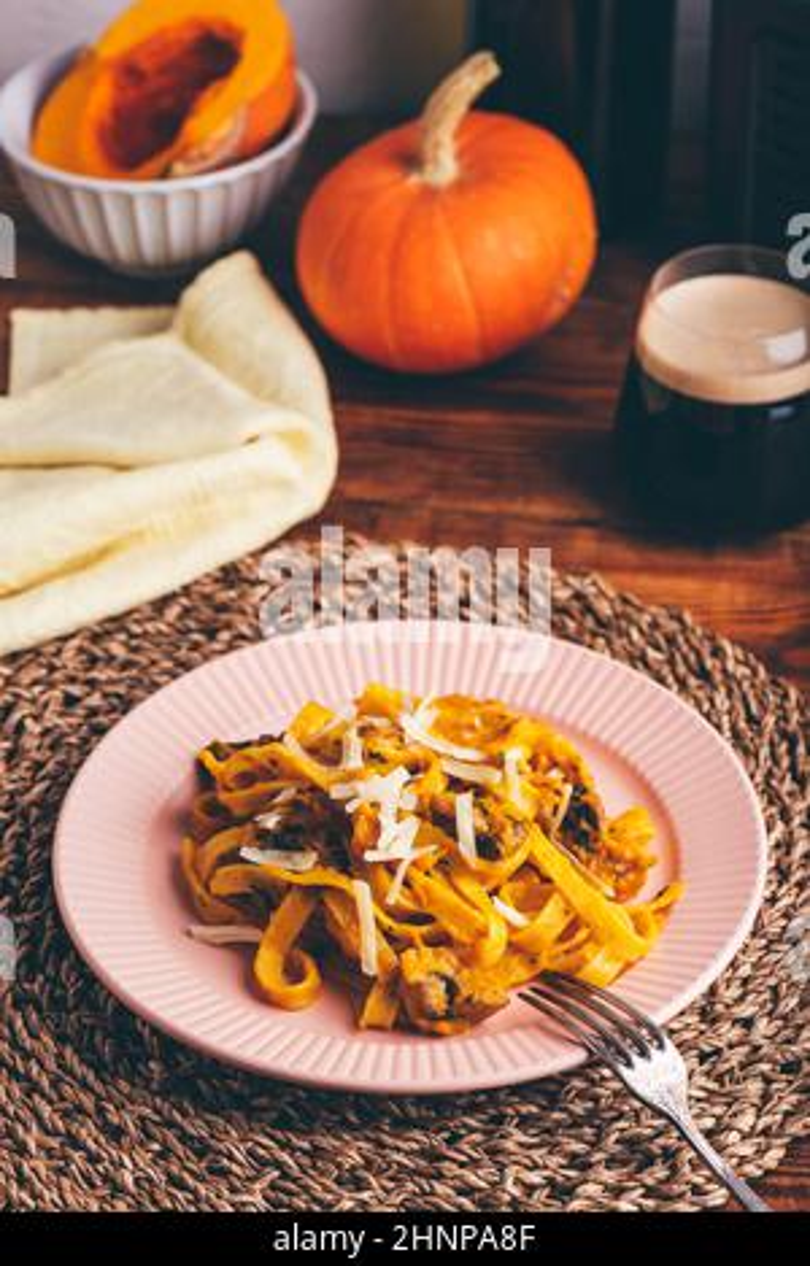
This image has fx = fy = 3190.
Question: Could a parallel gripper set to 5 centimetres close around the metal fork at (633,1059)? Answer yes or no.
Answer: yes

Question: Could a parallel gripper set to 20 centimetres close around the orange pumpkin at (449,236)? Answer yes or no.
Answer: yes

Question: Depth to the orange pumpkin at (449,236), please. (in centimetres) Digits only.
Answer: 148.9

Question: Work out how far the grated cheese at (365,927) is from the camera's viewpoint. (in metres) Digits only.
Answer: 1.121

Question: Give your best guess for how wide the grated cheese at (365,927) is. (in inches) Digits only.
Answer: 0.2

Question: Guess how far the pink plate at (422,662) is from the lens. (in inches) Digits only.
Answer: 50.8

